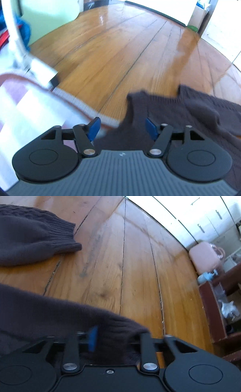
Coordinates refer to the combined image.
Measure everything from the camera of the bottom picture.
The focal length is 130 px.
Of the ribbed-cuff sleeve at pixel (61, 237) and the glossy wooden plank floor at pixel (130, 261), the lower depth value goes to the ribbed-cuff sleeve.
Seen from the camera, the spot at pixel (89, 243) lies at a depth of 33.4 cm.
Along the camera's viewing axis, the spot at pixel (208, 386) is 3.8 cm out.
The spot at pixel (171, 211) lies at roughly 85.9 cm from the camera.
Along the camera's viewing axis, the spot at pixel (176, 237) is 103.4 cm out.
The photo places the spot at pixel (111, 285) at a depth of 31.6 cm.
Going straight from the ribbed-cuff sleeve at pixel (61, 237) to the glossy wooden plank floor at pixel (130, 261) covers 22.4 cm.
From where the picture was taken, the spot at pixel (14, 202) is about 23.1 cm away.
